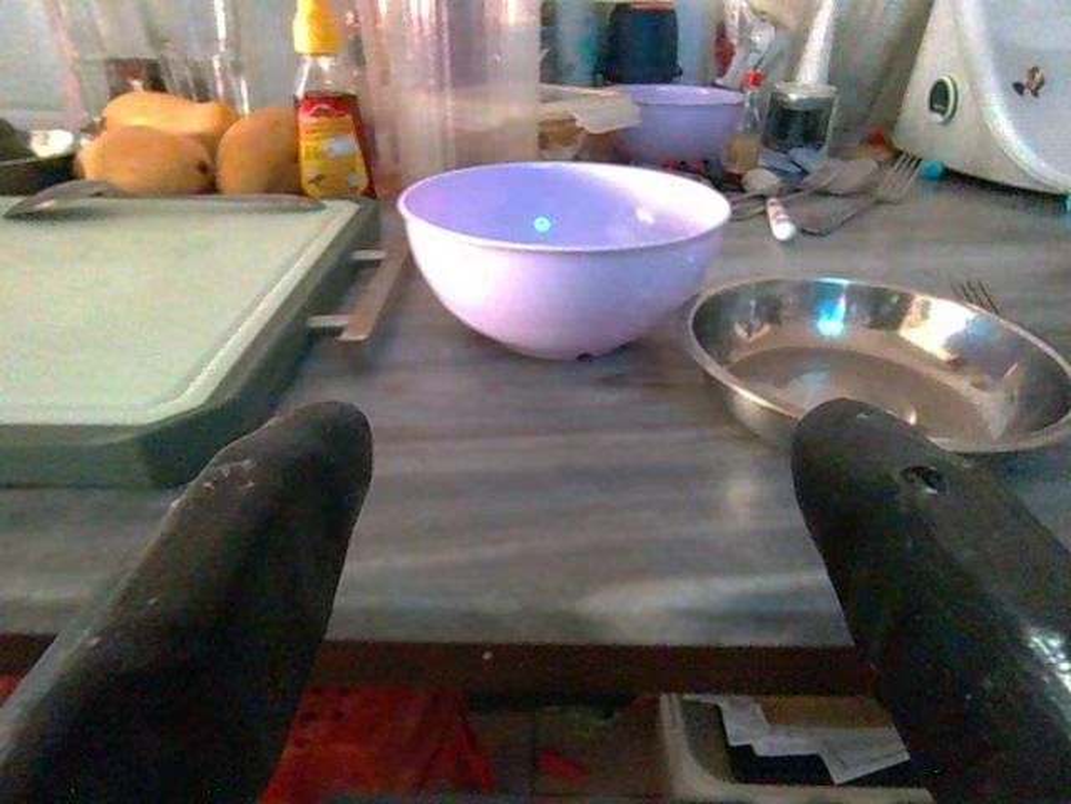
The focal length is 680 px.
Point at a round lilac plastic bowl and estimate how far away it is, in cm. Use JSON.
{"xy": [569, 252], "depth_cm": 23.7}
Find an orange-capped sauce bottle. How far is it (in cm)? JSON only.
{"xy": [330, 104], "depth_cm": 46.0}
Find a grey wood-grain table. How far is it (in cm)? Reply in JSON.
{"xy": [553, 521], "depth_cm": 21.1}
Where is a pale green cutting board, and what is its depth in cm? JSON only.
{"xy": [134, 327], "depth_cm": 28.0}
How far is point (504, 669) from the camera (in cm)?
18.8
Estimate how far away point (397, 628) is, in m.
0.183
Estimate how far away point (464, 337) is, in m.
0.318
